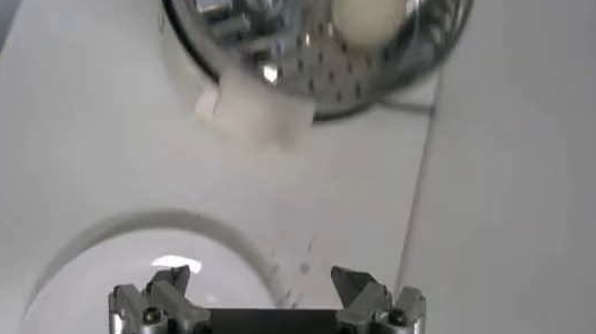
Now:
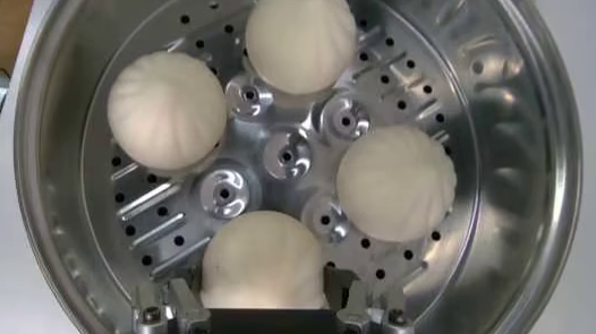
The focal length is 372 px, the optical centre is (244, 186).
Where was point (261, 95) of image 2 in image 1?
out of view
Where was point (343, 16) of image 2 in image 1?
out of view
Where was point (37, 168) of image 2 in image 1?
out of view
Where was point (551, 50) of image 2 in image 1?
out of view
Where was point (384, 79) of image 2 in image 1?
out of view
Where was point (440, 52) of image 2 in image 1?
out of view
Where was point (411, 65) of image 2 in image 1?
out of view
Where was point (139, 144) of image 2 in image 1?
out of view
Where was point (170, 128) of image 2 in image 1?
out of view
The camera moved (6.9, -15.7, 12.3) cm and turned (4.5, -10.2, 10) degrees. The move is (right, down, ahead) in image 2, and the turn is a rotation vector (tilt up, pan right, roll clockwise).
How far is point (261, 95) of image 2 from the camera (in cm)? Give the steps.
Same point in image 1: out of view, so can't triangulate
Depth by eye: about 27.0 cm
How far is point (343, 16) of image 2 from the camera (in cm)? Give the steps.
Same point in image 1: out of view, so can't triangulate
Depth by eye: about 23.8 cm
